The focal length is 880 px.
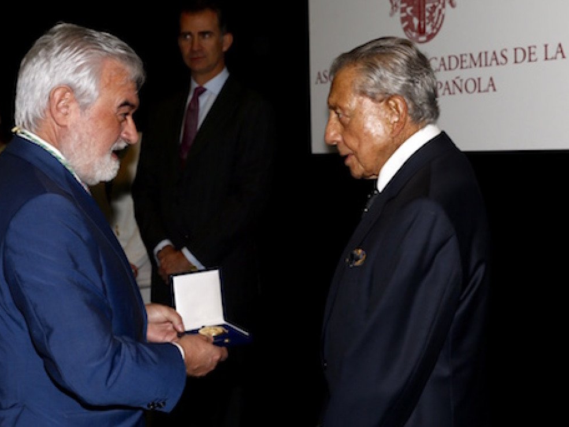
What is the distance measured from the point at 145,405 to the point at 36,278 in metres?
0.31

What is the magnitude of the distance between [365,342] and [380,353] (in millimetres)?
35

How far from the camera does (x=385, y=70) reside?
181 cm

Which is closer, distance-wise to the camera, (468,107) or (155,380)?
(155,380)

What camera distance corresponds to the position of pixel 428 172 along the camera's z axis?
1.73 meters

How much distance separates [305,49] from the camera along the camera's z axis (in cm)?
369

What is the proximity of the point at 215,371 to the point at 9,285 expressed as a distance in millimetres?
2504

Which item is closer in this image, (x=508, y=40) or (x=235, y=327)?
(x=235, y=327)

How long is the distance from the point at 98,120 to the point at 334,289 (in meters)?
0.58

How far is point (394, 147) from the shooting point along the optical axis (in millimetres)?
1865

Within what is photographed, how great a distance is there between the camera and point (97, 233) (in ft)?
5.08

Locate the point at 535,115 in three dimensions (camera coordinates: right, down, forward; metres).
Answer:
(0.79, -0.31, 2.82)

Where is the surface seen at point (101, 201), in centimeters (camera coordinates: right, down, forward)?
(-80, -5, 380)

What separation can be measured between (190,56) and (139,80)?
181cm

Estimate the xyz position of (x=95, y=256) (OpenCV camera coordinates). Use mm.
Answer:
(-327, 75, 1506)

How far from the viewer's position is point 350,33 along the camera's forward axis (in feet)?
11.3

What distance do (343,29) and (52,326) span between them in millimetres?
2315

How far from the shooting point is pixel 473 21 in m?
2.99

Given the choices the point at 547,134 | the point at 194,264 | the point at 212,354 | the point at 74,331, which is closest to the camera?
the point at 74,331

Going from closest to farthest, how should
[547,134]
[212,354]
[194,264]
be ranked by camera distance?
[212,354] → [547,134] → [194,264]

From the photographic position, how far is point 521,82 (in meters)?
2.86

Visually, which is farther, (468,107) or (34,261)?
(468,107)

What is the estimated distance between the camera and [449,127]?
3.10m
